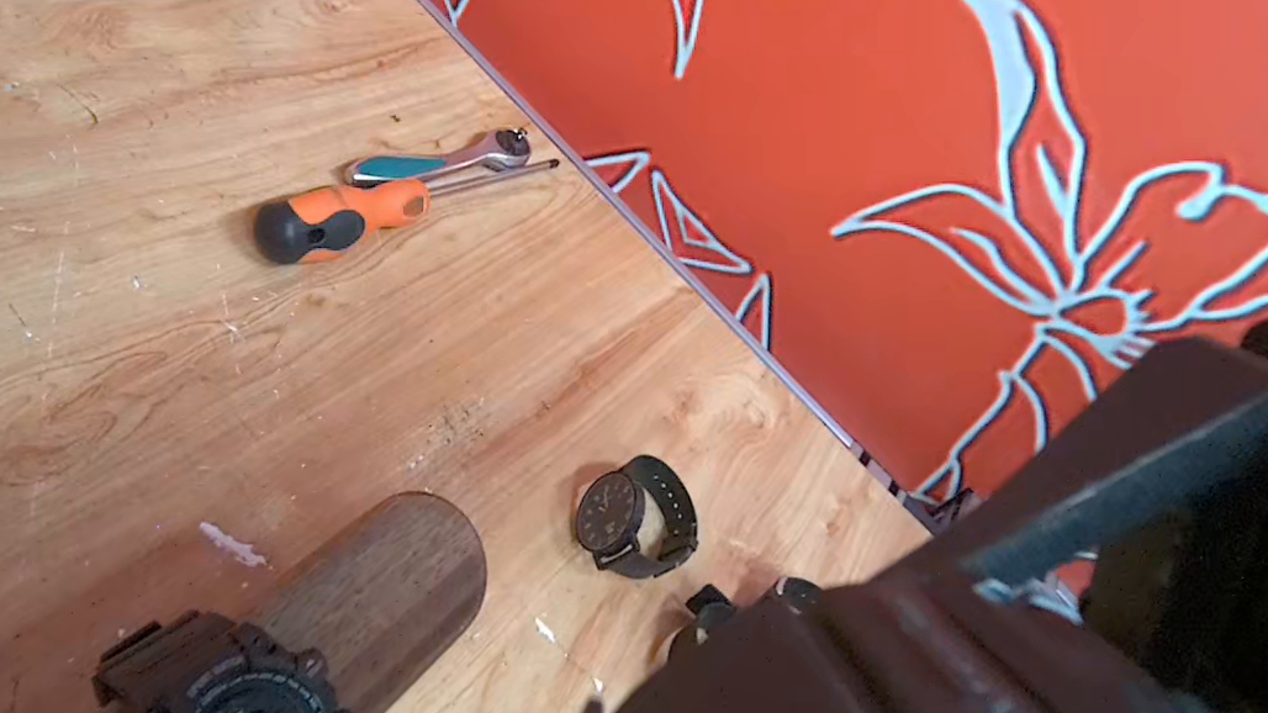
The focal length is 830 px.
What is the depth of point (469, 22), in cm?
71.7
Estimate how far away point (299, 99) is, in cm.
50.0
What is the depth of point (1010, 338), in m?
0.596
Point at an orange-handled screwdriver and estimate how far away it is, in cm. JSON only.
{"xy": [307, 227], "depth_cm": 40.6}
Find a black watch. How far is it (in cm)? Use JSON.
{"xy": [611, 510], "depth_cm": 41.4}
